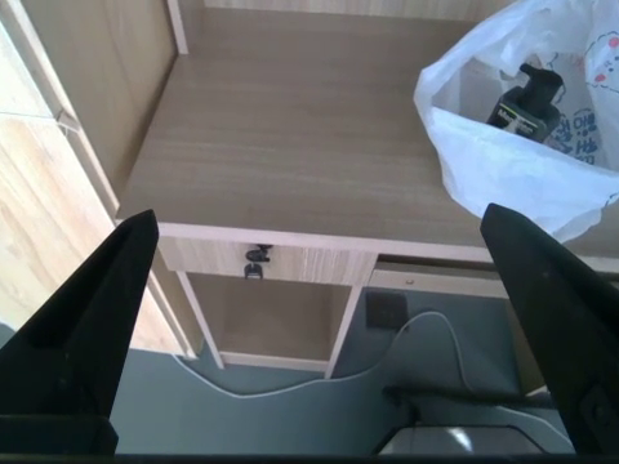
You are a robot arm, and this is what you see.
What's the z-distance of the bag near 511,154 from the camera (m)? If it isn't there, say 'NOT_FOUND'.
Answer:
0.448 meters
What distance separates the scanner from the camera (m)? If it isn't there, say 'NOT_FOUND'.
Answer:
NOT_FOUND
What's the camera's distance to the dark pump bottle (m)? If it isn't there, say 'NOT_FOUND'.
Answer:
0.483 meters
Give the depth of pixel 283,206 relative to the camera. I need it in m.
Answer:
0.511 meters
